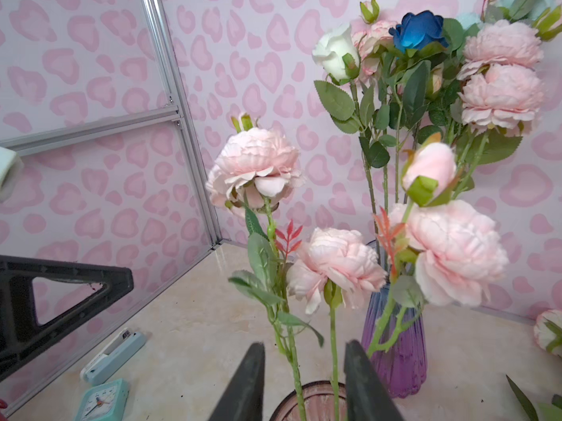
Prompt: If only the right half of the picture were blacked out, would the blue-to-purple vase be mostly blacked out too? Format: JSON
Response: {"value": "yes"}

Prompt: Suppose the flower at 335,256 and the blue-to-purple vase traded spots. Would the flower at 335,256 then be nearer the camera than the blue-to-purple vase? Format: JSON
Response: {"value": "no"}

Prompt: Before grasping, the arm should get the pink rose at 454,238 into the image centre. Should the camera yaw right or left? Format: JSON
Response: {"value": "right"}

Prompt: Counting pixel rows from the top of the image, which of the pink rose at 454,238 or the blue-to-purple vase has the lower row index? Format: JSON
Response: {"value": "the pink rose"}

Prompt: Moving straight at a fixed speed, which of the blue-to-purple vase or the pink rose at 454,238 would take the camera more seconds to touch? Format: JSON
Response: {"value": "the blue-to-purple vase"}

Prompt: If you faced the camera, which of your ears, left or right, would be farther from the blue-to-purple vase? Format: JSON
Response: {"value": "right"}

